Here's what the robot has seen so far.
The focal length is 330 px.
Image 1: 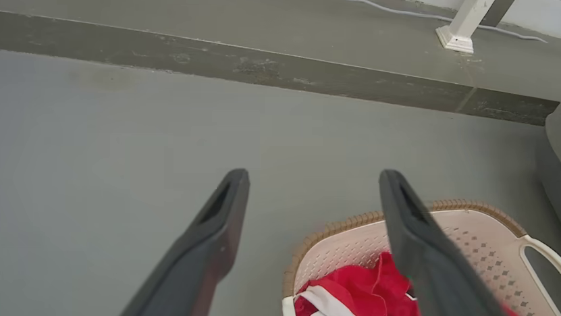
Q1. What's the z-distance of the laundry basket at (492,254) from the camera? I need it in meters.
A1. Around 0.367 m.

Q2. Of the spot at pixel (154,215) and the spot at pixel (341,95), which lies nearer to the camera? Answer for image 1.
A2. The spot at pixel (154,215) is nearer the lens.

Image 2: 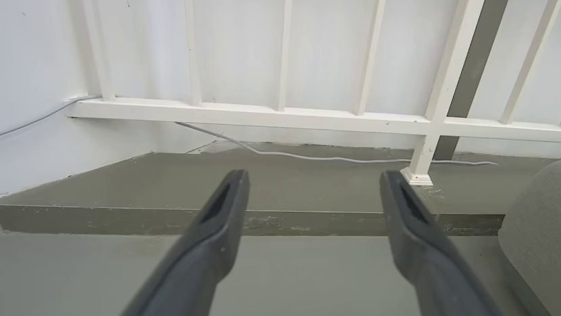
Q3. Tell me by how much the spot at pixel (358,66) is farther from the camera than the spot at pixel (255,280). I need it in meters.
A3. Just about 0.301 m.

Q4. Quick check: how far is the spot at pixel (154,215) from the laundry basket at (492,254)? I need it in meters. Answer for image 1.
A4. ~0.421 m

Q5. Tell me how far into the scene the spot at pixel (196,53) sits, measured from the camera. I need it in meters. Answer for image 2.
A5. Estimated at 0.709 m.

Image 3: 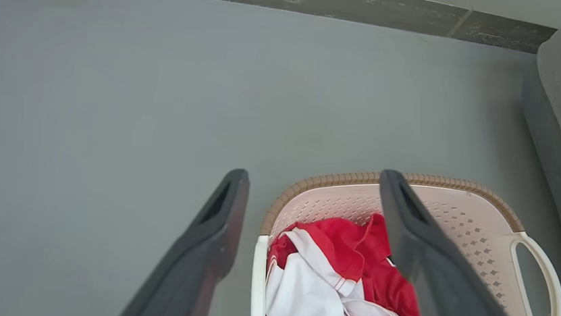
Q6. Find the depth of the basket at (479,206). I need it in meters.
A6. Roughly 0.349 m from the viewpoint.

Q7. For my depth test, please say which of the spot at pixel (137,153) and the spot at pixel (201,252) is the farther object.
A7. The spot at pixel (137,153), by depth.

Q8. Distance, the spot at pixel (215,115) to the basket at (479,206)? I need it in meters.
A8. About 0.352 m, straight-line.

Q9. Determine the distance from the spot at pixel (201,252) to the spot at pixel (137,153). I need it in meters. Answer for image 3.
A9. I'd say 0.385 m.

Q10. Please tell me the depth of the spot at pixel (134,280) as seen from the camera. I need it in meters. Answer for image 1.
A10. Somewhere near 0.388 m.

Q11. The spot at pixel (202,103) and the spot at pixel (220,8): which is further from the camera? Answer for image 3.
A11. The spot at pixel (220,8) is more distant.

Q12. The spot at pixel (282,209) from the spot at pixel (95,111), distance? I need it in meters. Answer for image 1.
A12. It comes to 0.327 m.

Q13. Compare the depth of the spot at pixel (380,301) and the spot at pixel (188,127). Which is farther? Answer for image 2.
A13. My answer is the spot at pixel (188,127).

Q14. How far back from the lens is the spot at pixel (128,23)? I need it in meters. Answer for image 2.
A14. 0.749 m.

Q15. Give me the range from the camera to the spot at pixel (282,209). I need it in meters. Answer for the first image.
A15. It's roughly 0.472 m from the lens.

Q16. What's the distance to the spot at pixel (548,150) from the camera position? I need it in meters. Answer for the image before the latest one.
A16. Roughly 1.072 m.

